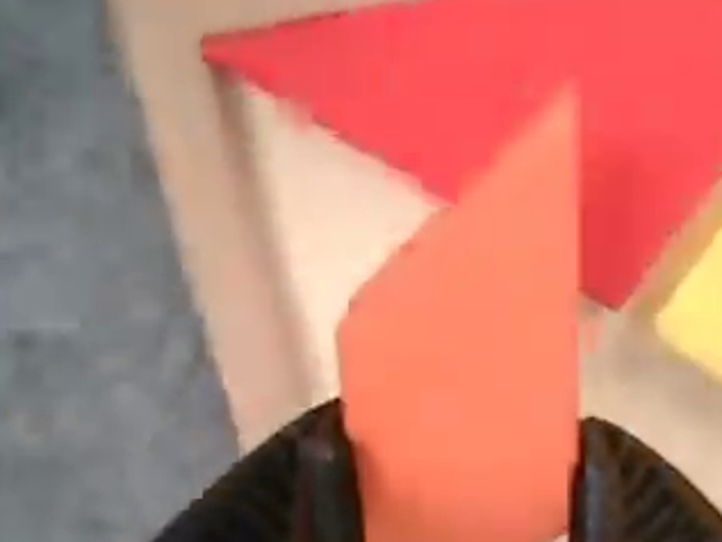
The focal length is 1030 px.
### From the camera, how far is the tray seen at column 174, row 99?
13.6cm

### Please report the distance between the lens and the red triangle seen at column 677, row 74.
14.0cm

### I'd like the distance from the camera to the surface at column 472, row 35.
13.6cm

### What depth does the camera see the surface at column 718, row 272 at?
15.2cm

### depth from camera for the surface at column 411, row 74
13.7cm

